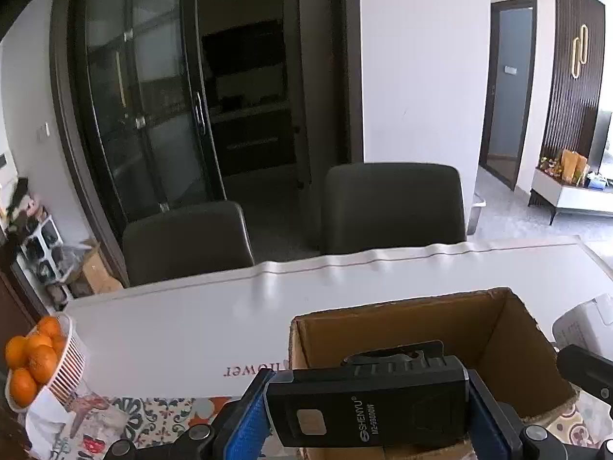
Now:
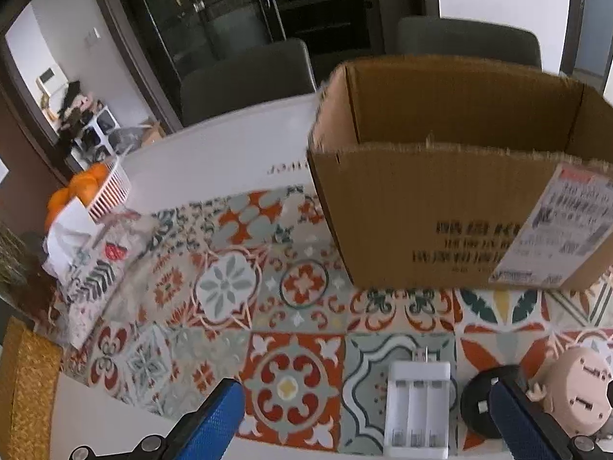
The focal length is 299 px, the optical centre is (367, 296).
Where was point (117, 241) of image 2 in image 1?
[93, 435]
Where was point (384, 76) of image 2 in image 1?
[332, 327]
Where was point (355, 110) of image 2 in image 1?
[307, 352]
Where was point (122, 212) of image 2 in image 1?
[89, 397]
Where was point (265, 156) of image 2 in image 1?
[218, 353]
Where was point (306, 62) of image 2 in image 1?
[242, 228]
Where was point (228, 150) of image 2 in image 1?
[179, 336]
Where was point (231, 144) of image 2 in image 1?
[181, 329]
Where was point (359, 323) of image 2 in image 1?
out of view
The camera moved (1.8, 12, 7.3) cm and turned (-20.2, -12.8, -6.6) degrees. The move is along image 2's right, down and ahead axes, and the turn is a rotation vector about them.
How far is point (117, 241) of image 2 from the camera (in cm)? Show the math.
Same point in image 1: (93, 435)
Lens distortion: too large to triangulate
Estimated depth ≈ 30.3 cm
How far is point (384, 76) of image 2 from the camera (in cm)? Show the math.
Same point in image 1: (332, 327)
Lens distortion: too large to triangulate
Estimated depth ≈ 20.8 cm
